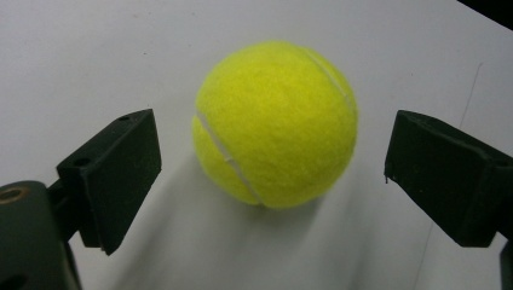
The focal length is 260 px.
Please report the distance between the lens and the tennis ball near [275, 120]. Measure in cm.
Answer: Roughly 7.9 cm.
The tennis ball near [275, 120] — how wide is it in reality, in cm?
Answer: Roughly 5.6 cm.
